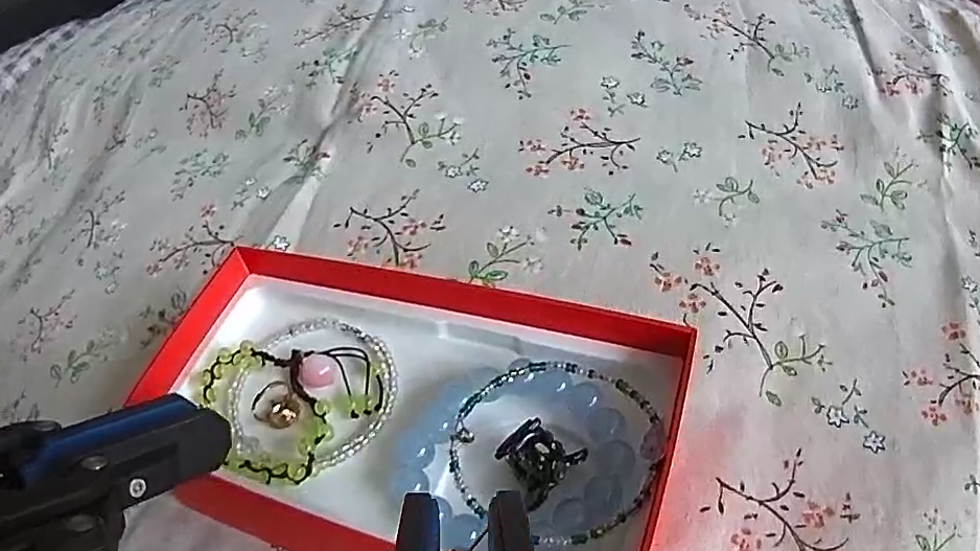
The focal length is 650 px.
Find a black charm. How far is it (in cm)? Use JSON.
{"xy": [535, 454], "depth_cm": 18.6}
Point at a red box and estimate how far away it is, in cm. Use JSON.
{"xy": [344, 538], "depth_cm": 17.7}
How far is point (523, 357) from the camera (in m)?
0.215
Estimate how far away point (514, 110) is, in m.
0.337
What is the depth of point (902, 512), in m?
0.186
